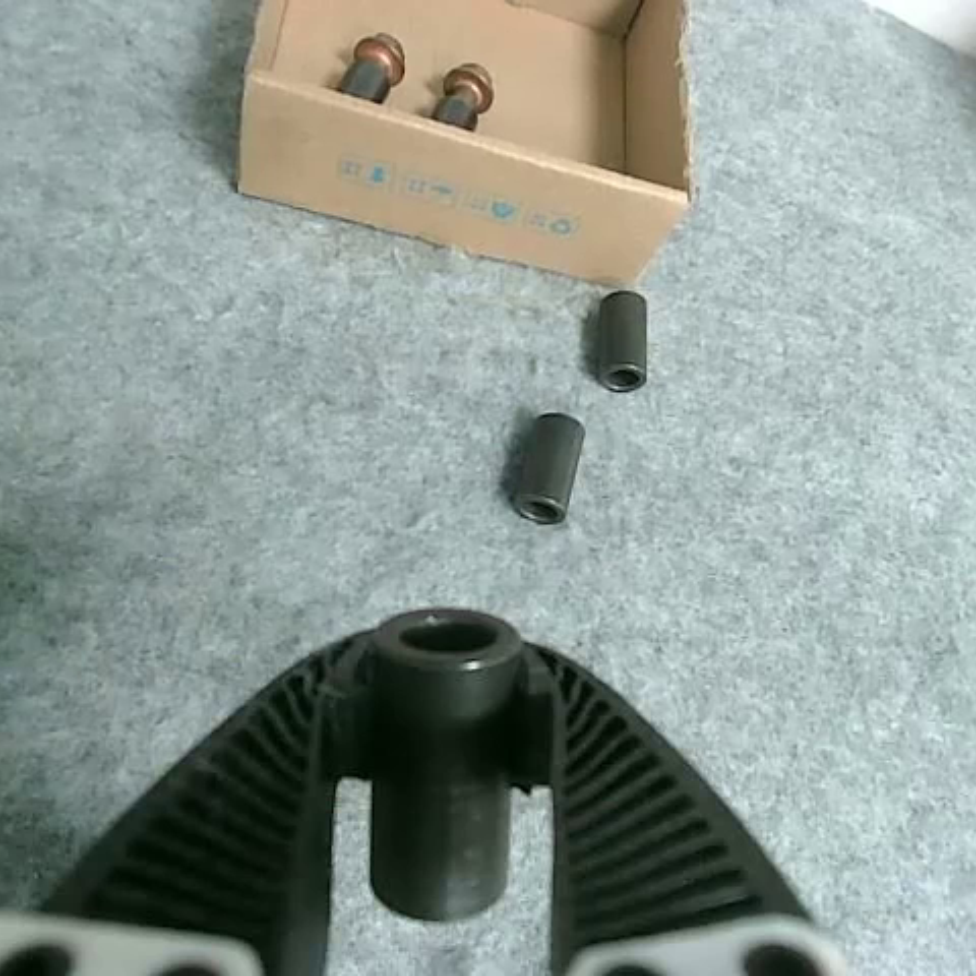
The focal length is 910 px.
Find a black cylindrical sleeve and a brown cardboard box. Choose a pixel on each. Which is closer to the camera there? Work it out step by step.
Black cylindrical sleeve: pixel (442, 816), depth ~ 10.8 cm
Brown cardboard box: pixel (454, 188), depth ~ 31.3 cm
Depths: 10.8 < 31.3
Answer: black cylindrical sleeve
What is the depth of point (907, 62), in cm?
48.1
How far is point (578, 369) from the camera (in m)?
0.335
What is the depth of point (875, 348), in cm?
38.3
